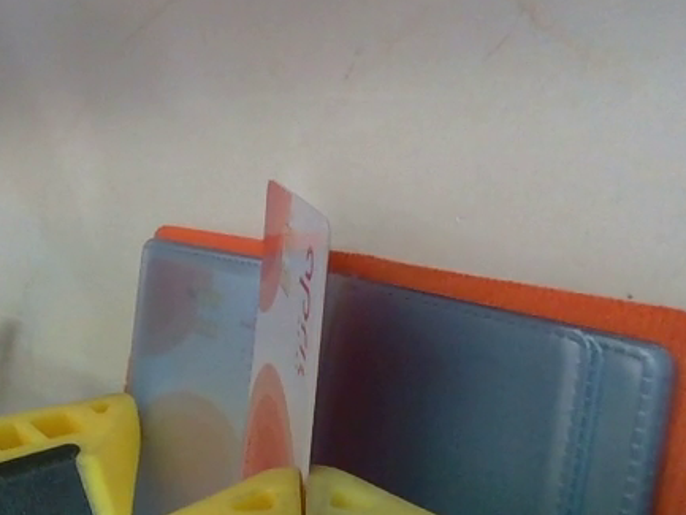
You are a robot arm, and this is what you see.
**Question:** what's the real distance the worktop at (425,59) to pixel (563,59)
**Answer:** 2.8 centimeters

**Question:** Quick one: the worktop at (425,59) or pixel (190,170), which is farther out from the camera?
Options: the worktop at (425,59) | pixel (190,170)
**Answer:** pixel (190,170)

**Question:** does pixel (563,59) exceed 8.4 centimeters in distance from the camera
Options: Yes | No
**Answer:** Yes

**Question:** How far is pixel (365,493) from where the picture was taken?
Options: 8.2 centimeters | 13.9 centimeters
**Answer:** 8.2 centimeters

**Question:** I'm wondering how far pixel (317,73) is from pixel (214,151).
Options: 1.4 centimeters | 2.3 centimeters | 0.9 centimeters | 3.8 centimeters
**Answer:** 3.8 centimeters

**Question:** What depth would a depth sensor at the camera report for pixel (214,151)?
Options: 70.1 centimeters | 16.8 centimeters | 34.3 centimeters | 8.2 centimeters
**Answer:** 16.8 centimeters

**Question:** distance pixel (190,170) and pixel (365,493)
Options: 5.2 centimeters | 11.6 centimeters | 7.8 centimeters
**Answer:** 11.6 centimeters

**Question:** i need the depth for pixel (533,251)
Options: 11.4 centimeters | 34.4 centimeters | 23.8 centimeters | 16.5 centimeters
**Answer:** 11.4 centimeters

